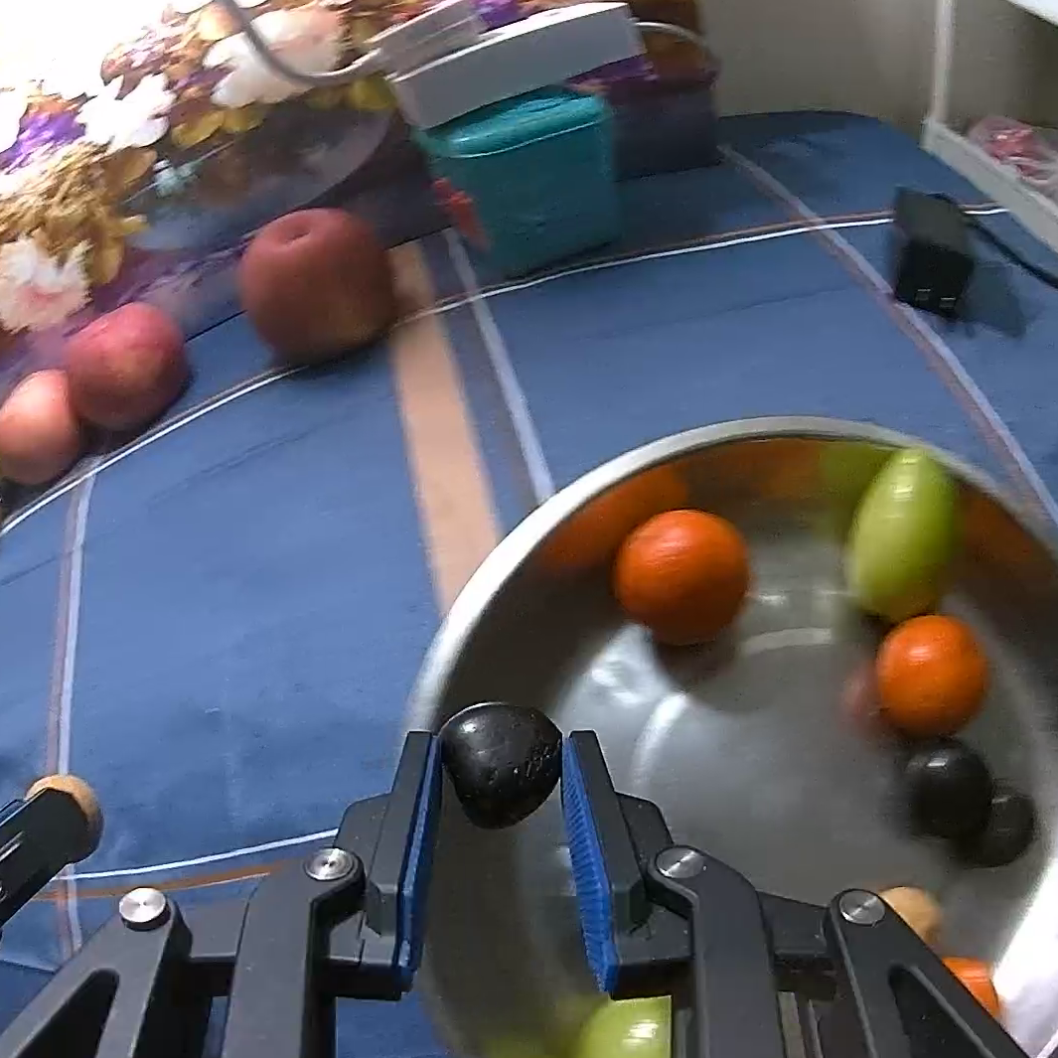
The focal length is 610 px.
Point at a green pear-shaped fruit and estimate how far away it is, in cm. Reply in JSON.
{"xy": [902, 531], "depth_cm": 14.4}
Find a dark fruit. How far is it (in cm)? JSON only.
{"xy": [499, 751], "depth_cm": 11.3}
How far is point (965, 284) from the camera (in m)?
0.193
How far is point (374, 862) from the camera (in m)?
0.078
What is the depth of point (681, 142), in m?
0.286
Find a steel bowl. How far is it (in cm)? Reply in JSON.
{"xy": [764, 760], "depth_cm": 16.5}
